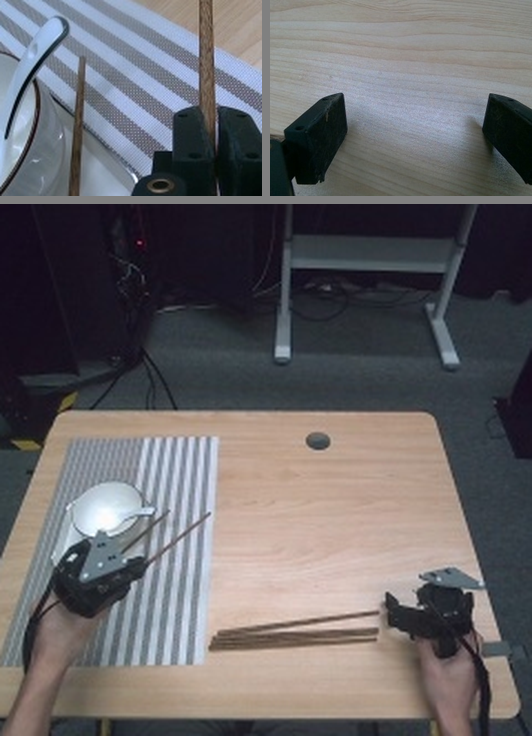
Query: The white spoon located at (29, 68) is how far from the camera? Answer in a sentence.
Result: Judging by eye, the white spoon located at (29, 68) is 167 mm from the camera.
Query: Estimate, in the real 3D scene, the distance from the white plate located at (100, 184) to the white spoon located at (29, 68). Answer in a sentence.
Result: The actual distance between the white plate located at (100, 184) and the white spoon located at (29, 68) is close to 82 mm.
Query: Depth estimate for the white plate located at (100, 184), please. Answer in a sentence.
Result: The image puts the white plate located at (100, 184) at a depth of 202 mm.
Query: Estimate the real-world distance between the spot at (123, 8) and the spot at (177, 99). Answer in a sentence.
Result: The spot at (123, 8) and the spot at (177, 99) are 114 mm apart.
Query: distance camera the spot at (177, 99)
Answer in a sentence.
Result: The estimated depth of the spot at (177, 99) from the camera is 222 mm.
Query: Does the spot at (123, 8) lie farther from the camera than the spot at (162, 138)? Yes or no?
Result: yes
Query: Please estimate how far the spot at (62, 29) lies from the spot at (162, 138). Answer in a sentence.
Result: Taking depth into account, the spot at (62, 29) and the spot at (162, 138) are 93 mm apart.
